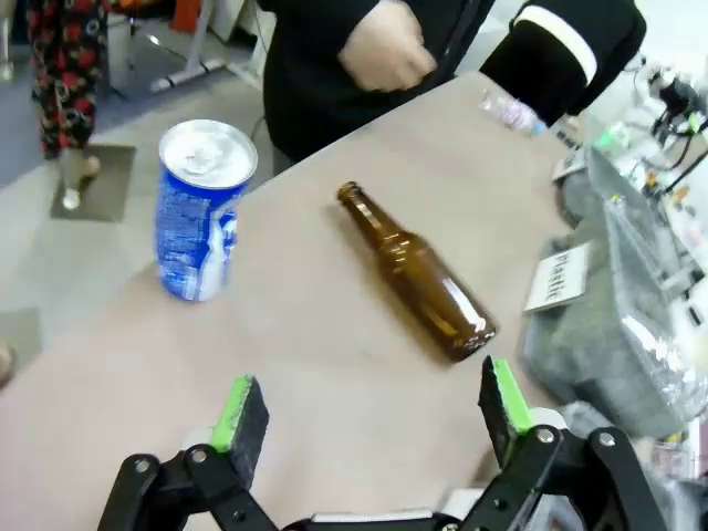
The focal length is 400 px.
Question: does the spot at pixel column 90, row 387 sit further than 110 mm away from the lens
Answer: Yes

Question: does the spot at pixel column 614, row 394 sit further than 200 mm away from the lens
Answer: Yes

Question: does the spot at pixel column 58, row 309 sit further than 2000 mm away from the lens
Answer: No

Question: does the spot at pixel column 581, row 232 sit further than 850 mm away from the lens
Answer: No

